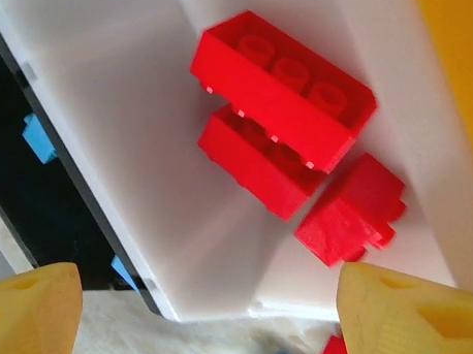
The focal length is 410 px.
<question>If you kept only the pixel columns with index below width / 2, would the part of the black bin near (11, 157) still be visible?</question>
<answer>Yes.</answer>
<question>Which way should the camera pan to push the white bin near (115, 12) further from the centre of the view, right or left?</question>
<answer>Right.</answer>
